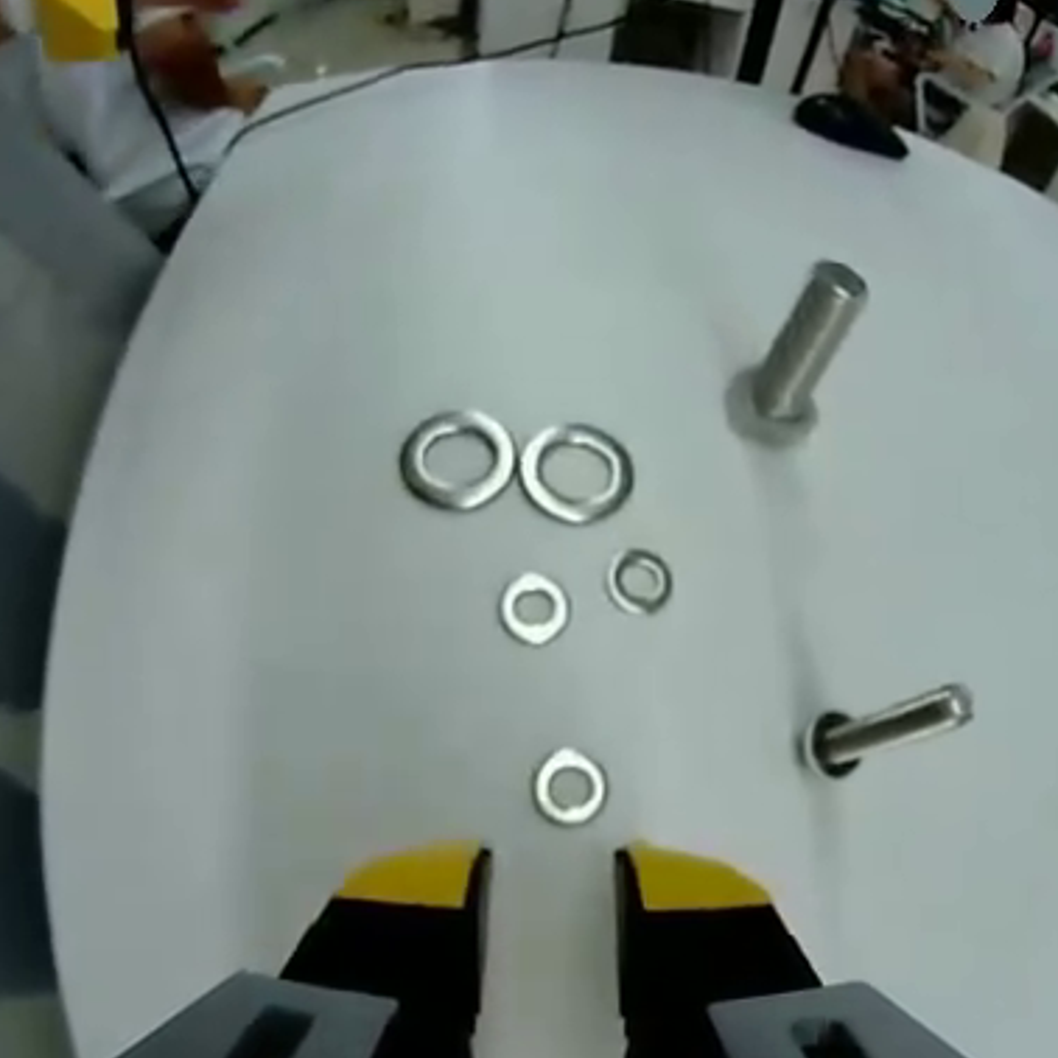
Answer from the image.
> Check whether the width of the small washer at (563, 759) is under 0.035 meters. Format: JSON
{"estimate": true}
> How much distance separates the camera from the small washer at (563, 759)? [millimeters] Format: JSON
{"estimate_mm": 145}
